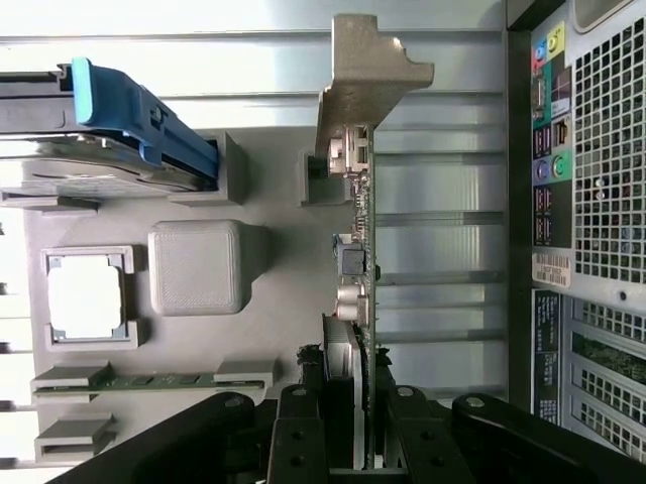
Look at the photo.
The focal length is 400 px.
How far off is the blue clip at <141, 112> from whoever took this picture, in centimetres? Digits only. 11.6
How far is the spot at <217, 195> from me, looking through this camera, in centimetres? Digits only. 21.6
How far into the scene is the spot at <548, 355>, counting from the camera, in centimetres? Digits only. 25.2
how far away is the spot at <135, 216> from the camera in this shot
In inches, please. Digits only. 10.0
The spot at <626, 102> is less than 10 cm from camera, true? No.
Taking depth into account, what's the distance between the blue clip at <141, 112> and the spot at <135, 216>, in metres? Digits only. 0.154
